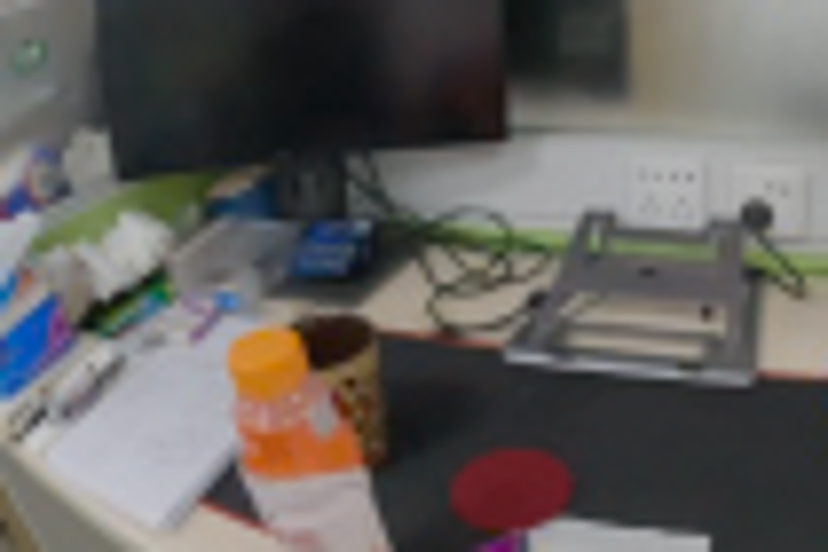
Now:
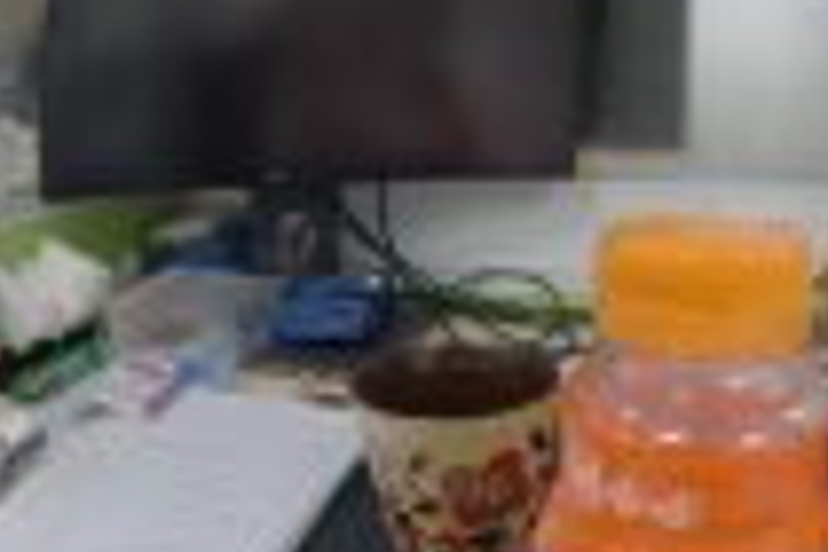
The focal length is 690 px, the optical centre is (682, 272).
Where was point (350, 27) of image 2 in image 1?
[325, 39]
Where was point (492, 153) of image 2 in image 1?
[441, 127]
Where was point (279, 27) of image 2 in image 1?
[273, 43]
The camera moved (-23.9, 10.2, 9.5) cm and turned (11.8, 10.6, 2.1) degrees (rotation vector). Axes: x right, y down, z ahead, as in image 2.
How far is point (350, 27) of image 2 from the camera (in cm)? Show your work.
In image 1: (325, 39)
Lens distortion: too large to triangulate
Estimated depth: about 52.6 cm
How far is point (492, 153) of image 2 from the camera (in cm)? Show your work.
In image 1: (441, 127)
Lens distortion: too large to triangulate
Estimated depth: about 59.5 cm
